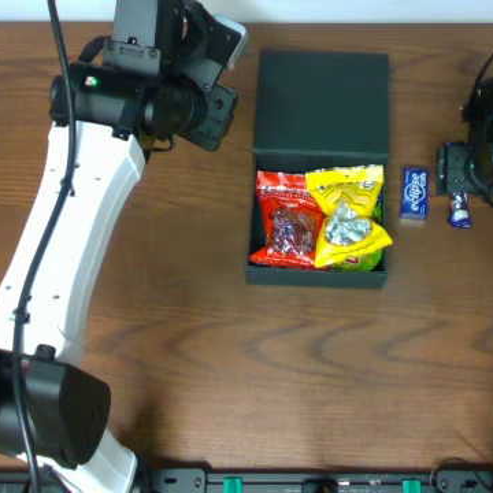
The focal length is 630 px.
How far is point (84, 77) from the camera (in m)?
0.492
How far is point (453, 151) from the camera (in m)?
0.843
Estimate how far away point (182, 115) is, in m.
0.608
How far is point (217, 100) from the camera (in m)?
0.651
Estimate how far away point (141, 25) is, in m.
0.529
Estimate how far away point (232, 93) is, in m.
0.652
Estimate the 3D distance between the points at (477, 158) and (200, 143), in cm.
35.7
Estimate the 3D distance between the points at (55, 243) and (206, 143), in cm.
25.7
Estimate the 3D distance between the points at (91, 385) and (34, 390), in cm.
5.7
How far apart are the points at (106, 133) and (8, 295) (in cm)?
13.8
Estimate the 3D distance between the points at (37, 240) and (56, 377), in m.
0.101
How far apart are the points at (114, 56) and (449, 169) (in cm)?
47.7
